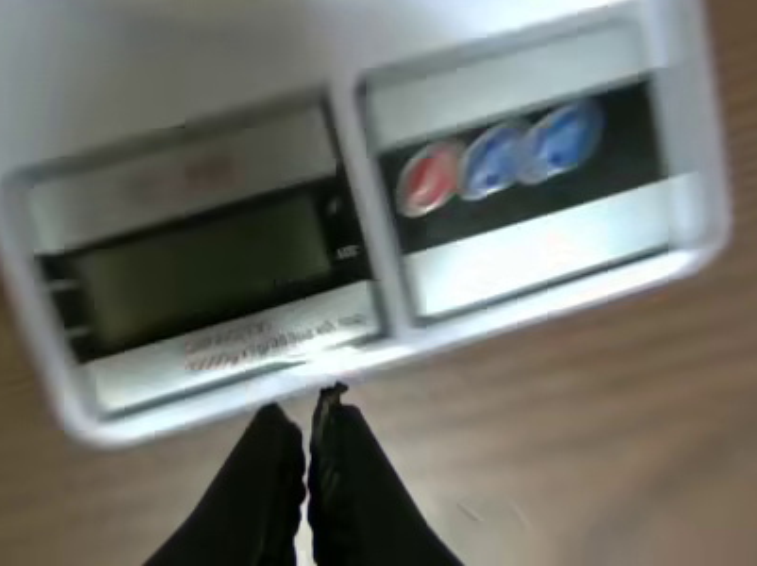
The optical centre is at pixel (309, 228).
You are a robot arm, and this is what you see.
What are the camera-frame x, y, z coordinates of the display, in mm? The axes are x right, y down, z forward. -> (-26, 10, 129)
